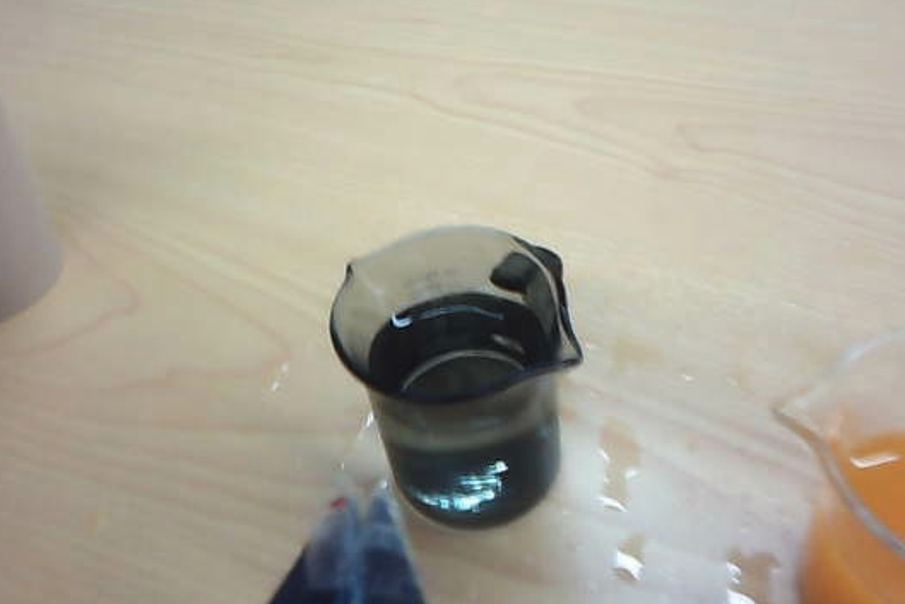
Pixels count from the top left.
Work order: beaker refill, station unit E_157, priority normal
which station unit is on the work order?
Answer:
The work order lists station unit E_157.
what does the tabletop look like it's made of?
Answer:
light wood or wood-look laminate
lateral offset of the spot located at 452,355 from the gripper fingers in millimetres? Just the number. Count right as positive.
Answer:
11
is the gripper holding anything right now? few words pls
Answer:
nothing, it looks empty
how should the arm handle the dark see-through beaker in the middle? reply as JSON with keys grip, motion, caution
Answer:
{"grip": "gentle but firm, around the body or by the handle", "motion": "lift slowly and keep it upright", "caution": "it has liquid in it and the table around it is wet, so avoid tipping or slipping"}
